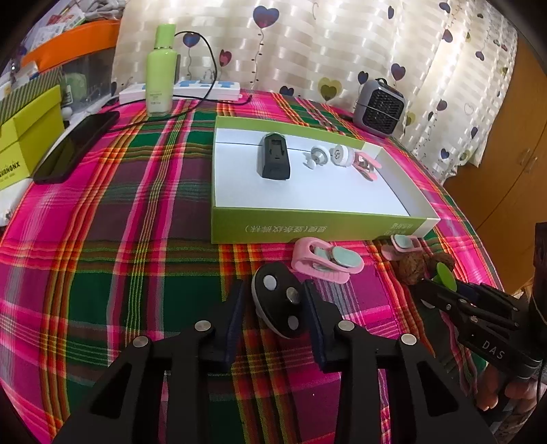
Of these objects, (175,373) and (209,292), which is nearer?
(175,373)

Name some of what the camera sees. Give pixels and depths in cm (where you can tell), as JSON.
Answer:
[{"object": "phone", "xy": [75, 146]}, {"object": "black disc", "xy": [279, 301], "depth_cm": 10.8}, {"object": "green bottle", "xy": [160, 81], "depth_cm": 21.5}, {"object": "green-and-white box", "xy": [307, 226], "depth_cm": 14.5}, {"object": "large pink clip", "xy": [325, 263], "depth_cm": 13.2}, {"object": "power strip", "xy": [202, 91], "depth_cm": 31.7}]

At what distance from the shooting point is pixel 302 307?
0.11m

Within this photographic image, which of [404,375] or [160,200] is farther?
[160,200]

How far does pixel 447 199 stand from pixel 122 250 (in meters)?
0.53

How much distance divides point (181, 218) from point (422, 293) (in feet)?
0.69

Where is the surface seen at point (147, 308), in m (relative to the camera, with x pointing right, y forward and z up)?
(-0.076, 0.104, -0.046)

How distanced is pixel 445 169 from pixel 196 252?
1074 mm

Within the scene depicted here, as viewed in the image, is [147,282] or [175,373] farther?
[147,282]

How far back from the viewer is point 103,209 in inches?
5.35

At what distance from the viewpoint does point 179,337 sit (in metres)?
0.07

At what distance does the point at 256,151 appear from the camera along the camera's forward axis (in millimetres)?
229

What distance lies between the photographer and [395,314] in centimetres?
14.0

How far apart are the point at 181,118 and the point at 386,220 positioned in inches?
11.84

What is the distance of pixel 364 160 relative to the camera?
10.00 inches

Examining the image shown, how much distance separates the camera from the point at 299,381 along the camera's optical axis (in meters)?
0.10

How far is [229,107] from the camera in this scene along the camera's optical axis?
316mm

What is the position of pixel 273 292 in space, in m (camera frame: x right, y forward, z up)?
(0.000, 0.110, -0.032)
